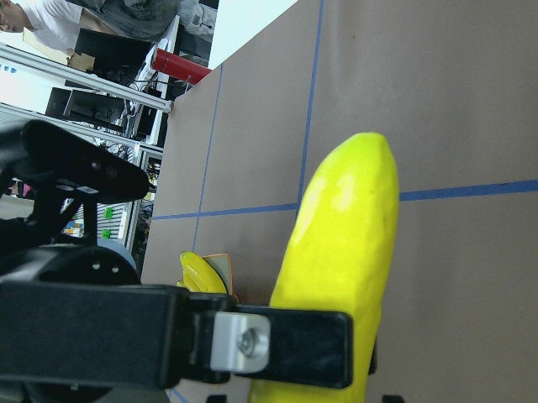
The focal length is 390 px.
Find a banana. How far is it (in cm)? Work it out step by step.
Location: (339, 252)
Edges: (283, 262), (385, 282)
Size in pixels = sqrt((385 - 283)^2 + (282 - 262)^2) = 104 px
Real size: about 3.7 cm
Depth = focal length * real size / size in pixels = 390 * 3.7 / 104 = 13.9 cm
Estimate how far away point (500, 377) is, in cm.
32.3
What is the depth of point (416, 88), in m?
0.458
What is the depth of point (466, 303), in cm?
36.0
